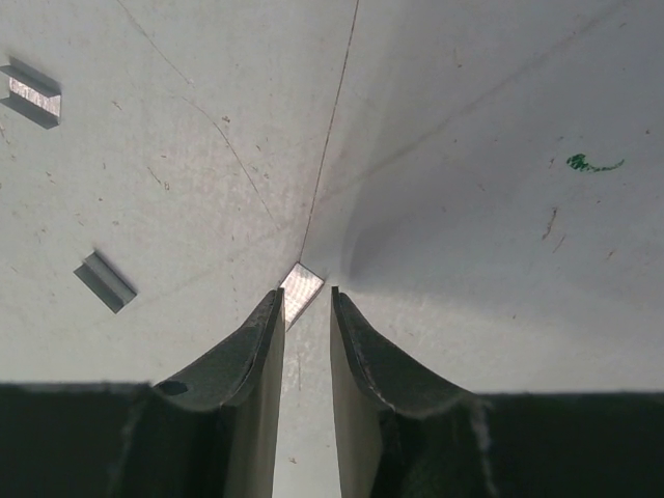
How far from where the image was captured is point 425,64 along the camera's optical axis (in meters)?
0.116

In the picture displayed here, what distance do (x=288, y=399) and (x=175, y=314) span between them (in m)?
0.062

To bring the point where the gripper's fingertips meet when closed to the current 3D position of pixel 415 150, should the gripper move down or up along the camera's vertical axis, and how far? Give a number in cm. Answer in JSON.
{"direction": "up", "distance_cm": 4.5}

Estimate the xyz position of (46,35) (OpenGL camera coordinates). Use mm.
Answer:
(-95, 71, -142)

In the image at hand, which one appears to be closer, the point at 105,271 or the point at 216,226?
the point at 216,226

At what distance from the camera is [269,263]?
0.532 feet

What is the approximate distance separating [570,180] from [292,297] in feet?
0.320

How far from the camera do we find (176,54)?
13.3 centimetres

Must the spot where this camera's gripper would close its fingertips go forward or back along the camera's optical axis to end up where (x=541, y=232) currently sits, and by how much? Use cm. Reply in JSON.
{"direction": "back", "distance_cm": 2.0}

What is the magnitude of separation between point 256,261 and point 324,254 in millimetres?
27

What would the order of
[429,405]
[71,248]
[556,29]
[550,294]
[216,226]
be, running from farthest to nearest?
[71,248]
[216,226]
[550,294]
[556,29]
[429,405]

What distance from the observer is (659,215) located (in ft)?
0.387

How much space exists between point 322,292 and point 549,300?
0.073 meters

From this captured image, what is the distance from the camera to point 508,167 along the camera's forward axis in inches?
4.82

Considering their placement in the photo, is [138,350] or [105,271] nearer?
[105,271]

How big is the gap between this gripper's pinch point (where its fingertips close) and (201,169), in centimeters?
5.7

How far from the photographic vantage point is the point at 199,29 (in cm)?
12.7

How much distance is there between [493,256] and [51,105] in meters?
0.160

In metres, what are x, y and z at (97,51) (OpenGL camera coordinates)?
(-0.076, 0.064, -0.140)

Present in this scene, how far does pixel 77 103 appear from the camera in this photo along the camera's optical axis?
15.2cm

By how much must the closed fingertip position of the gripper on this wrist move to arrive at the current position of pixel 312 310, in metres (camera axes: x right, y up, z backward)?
(0.001, -0.006, -0.018)

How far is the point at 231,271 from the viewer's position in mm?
170

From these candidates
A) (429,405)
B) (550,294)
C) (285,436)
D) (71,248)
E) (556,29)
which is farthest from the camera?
(285,436)

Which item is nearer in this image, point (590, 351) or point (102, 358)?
point (590, 351)

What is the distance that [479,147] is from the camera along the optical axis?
122 millimetres

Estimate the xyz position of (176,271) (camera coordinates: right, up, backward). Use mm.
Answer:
(-63, -9, -178)

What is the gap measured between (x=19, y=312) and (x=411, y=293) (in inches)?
8.22
